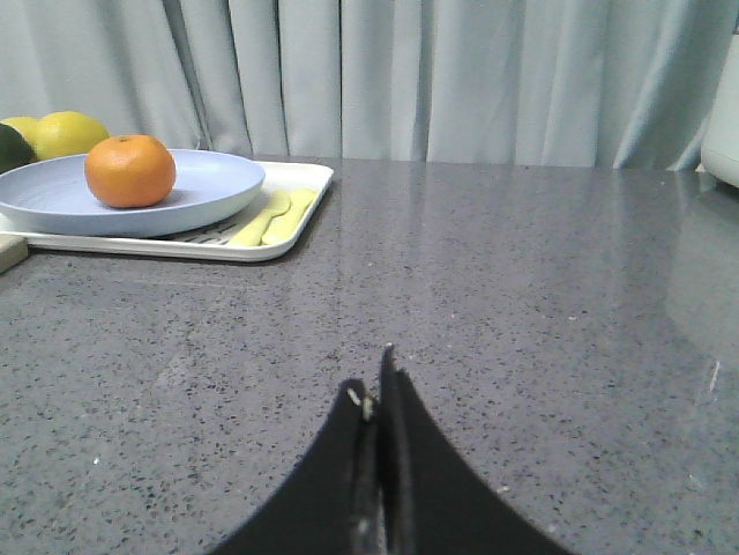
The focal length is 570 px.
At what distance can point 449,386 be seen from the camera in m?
0.286

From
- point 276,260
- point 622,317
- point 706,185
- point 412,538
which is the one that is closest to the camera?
point 412,538

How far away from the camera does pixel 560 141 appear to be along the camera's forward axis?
714 millimetres

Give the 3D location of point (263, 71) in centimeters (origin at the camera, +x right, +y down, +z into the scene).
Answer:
(-12.8, -24.2, 71.9)

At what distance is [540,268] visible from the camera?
1.401ft

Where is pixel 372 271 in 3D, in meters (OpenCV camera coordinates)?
(0.005, 0.005, 0.415)

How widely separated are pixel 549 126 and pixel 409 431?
0.686m

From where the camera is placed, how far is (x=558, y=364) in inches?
12.11

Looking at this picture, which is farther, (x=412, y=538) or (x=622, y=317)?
(x=622, y=317)

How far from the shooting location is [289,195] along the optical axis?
559 mm

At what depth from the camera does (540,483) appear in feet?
0.746

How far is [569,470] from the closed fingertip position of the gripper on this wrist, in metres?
0.153

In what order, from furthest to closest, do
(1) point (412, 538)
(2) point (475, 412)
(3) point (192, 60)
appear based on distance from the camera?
(3) point (192, 60) → (2) point (475, 412) → (1) point (412, 538)

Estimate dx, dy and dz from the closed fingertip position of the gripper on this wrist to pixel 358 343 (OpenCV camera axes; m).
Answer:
(-0.007, 0.013, 0.205)

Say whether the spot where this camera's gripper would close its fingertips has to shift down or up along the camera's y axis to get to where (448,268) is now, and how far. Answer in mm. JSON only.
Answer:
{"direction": "up", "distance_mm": 28}

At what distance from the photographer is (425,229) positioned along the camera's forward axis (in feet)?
1.651

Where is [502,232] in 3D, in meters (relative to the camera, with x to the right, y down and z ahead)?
(0.120, -0.027, 0.498)

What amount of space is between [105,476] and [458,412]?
15.3 centimetres

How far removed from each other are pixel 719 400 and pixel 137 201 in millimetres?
438

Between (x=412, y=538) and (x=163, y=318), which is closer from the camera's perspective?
(x=412, y=538)

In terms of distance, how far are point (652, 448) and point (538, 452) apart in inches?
2.00

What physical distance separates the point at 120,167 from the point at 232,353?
0.244 meters

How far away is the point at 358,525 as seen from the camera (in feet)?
0.220

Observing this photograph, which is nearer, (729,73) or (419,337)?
(419,337)

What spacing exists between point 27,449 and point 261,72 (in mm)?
576

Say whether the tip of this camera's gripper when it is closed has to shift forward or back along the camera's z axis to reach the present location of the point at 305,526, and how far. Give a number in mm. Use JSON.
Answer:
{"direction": "back", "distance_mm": 50}

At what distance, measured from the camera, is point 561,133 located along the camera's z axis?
2.328 ft
